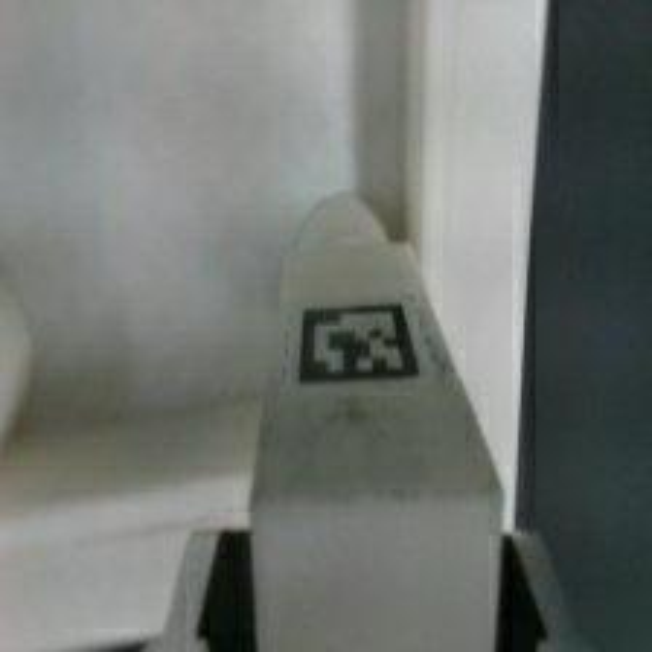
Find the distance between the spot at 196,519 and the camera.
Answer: Approx. 131 mm
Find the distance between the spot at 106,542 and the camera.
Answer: Approx. 131 mm
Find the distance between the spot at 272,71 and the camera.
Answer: Approx. 133 mm
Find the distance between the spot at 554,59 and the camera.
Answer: Approx. 138 mm
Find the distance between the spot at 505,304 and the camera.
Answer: Approx. 122 mm
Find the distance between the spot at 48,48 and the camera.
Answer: Approx. 129 mm
